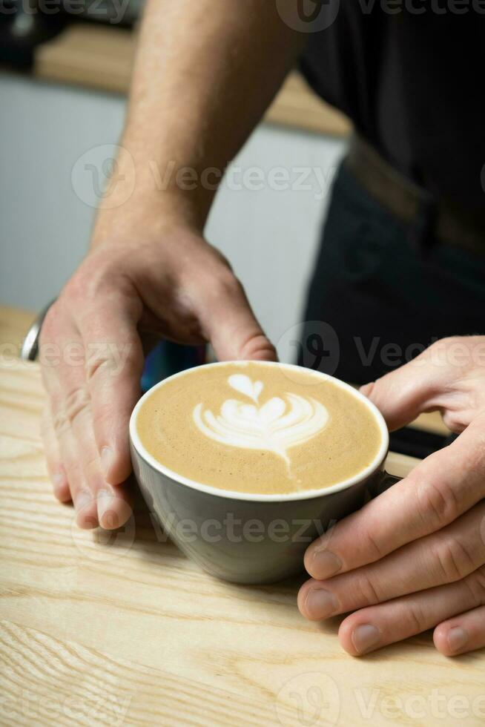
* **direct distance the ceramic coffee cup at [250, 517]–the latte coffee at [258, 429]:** 0.054 meters.
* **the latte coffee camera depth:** 0.496 meters.
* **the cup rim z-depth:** 0.447 meters.
